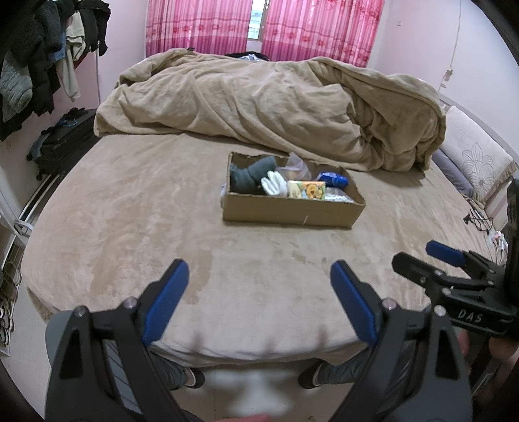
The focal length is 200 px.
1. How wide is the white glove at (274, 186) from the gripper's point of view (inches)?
1.6 in
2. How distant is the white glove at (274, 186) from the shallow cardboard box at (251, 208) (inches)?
2.0 in
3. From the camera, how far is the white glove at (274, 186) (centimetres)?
30.9 cm
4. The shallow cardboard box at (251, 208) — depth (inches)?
12.5 in
